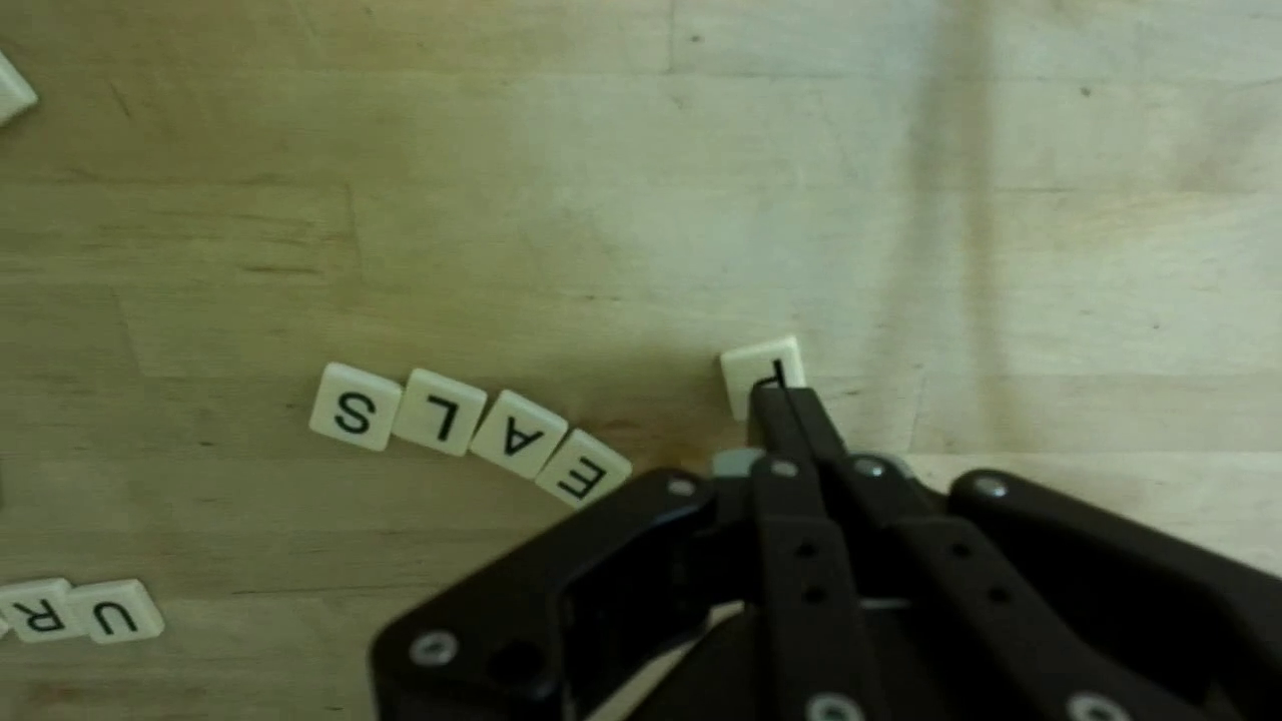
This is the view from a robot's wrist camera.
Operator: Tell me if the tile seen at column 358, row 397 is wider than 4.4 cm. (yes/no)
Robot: No
